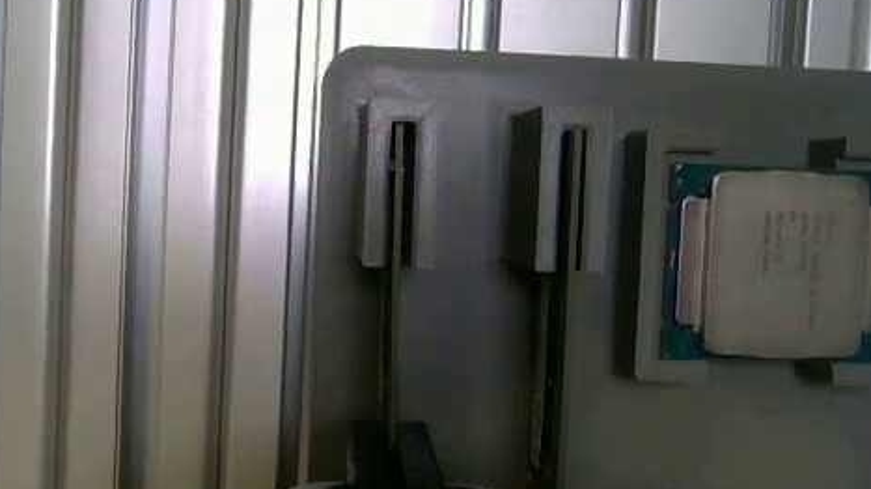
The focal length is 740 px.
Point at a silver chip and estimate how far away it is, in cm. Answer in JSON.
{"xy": [778, 264], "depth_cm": 16.4}
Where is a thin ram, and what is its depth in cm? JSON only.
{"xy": [387, 344], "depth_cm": 16.8}
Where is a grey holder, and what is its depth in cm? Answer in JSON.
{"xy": [474, 379], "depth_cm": 17.5}
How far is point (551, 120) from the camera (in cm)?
15.1
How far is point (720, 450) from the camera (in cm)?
17.8
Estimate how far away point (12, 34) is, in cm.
17.7
